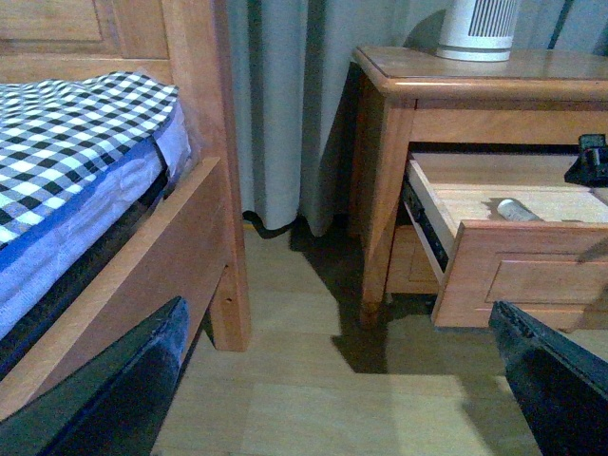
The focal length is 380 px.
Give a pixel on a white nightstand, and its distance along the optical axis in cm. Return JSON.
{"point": null, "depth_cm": null}
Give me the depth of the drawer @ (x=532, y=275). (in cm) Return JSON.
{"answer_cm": 32.1}
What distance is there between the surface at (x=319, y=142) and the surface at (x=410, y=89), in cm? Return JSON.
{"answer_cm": 41.7}
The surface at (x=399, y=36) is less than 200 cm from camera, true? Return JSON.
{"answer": true}
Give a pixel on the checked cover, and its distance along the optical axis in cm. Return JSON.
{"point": [77, 142], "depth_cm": 29.2}
